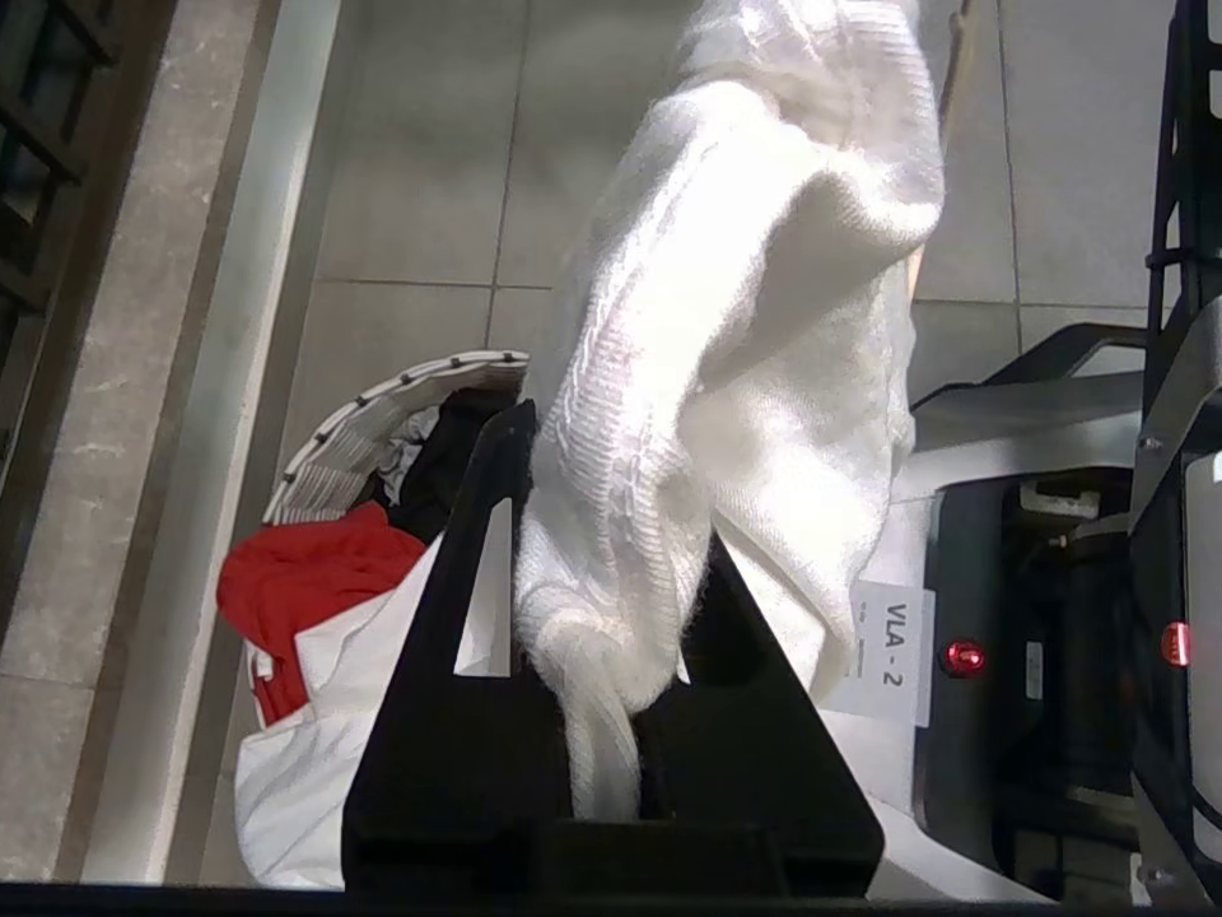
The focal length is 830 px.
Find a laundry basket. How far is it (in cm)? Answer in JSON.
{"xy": [371, 426], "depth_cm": 65.4}
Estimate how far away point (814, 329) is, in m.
0.119
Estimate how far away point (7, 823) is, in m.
0.645
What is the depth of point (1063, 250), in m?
0.932
